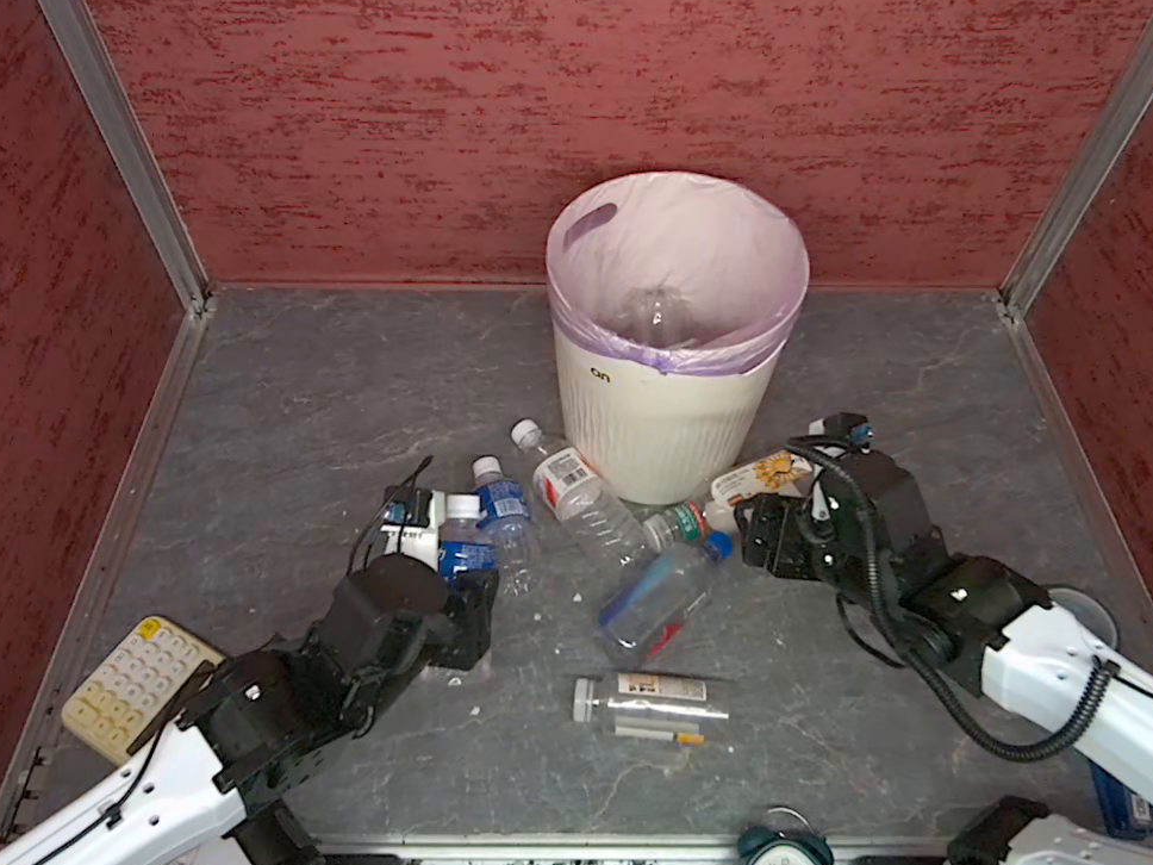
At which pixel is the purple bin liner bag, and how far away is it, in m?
(671, 272), 1.039 m
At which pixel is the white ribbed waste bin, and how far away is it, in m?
(644, 435), 0.899 m
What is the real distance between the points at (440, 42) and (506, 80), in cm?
8.7
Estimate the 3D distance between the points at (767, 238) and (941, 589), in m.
0.443
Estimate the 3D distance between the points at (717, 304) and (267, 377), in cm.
59.6
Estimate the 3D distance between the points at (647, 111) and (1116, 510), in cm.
75.8
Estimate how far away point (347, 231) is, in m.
1.197
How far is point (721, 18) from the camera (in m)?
0.943
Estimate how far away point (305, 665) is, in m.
0.579
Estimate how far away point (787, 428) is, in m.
1.097
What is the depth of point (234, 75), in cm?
101.2
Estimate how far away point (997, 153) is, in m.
1.086
